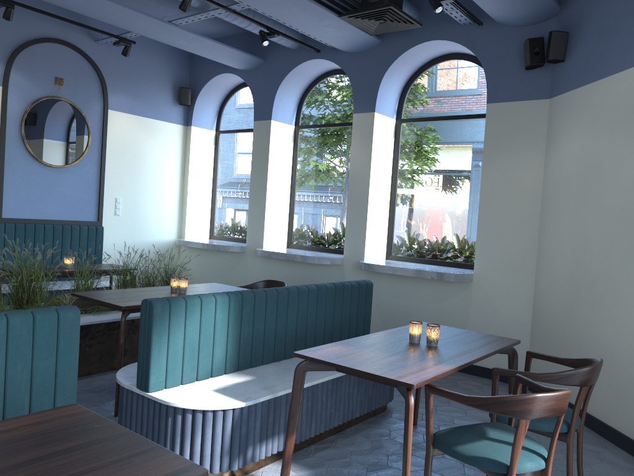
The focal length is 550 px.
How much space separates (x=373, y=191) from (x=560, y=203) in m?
2.13

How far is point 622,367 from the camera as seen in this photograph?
3.86 m

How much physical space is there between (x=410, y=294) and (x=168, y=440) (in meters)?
3.53

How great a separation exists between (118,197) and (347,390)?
4.97 metres

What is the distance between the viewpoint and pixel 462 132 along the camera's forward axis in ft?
20.0

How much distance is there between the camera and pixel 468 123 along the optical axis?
19.8 ft

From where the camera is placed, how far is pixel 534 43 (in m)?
4.99

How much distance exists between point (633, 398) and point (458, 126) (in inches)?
133

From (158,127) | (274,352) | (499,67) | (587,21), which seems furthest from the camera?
(158,127)

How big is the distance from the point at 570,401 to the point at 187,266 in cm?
554

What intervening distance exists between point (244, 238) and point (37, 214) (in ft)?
9.11

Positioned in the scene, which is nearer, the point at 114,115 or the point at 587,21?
the point at 587,21

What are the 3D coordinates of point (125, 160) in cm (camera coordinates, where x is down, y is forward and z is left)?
(-106, 747, 261)

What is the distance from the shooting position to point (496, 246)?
210 inches

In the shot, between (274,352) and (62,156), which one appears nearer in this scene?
(274,352)

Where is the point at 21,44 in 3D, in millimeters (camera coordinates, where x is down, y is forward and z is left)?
(-2209, 6289, 3387)

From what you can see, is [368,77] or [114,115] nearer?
[368,77]

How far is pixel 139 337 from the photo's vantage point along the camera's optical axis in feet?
9.82

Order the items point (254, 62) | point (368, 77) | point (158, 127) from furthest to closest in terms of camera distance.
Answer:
point (158, 127)
point (254, 62)
point (368, 77)

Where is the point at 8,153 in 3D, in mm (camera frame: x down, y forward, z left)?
(-968, 6287, 3534)

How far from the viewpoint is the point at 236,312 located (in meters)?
3.40

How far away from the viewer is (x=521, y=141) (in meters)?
5.19

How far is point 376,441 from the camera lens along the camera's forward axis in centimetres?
363
